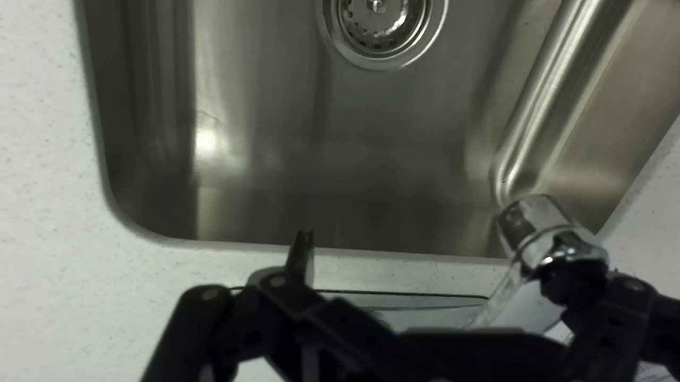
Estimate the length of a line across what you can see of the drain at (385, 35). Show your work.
Physical size ≈ 10.7 cm
Edges: (324, 35), (437, 35)
Size in the image = 437 − 324 = 113 px
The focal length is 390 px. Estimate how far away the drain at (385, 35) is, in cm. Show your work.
Distance from the camera = focal length × physical size / size in the image = 390 × 10.7 / 113 = 36.9 cm
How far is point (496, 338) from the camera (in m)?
0.094
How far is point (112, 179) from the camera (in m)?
0.248
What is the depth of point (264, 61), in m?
0.353
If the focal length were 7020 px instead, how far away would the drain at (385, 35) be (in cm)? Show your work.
Distance from the camera = focal length × physical size / size in the image = 7020 × 10.7 / 113 = 664.7 cm
